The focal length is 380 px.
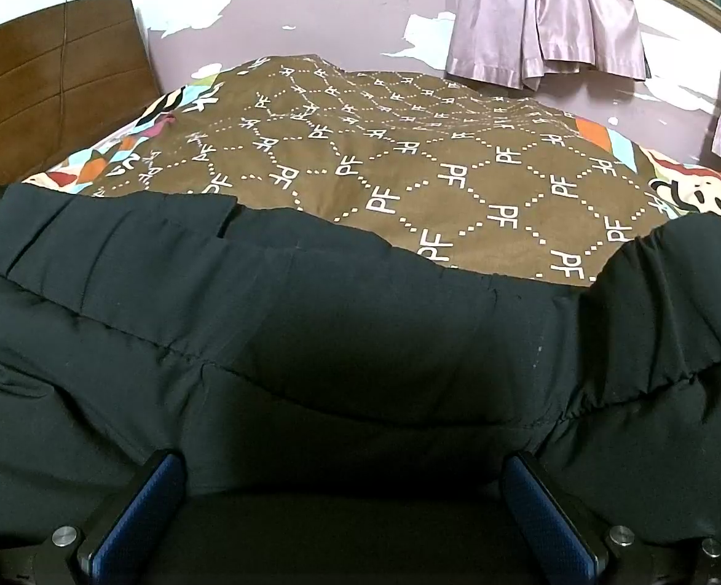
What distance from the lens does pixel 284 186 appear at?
0.336 meters

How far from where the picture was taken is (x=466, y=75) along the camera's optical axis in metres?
0.787

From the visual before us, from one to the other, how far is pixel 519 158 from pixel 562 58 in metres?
0.570

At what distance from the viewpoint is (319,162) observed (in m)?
0.369

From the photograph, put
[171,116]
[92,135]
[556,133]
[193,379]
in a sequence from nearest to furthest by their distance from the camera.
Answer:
[193,379], [556,133], [171,116], [92,135]

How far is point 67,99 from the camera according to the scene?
27.36 inches

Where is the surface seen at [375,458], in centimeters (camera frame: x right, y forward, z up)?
(0.5, 10.5, -5.0)

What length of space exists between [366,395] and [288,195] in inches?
10.07

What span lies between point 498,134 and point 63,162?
82.0 centimetres

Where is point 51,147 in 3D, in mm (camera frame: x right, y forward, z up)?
(-796, 691, 426)

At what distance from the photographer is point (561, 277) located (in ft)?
0.811

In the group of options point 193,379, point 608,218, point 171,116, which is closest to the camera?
point 193,379

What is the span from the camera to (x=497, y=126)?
0.421 meters

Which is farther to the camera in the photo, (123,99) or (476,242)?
(123,99)

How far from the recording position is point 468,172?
33.9cm

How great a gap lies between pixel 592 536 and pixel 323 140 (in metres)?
0.418

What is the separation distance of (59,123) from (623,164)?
1187mm

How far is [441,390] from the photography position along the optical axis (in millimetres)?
114

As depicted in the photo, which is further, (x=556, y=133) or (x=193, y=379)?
(x=556, y=133)

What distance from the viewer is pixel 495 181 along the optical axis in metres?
0.325

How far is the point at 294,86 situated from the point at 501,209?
1.678 ft

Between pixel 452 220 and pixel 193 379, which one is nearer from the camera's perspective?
pixel 193 379

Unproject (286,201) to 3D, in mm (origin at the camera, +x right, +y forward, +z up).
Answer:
(-64, 321, 82)
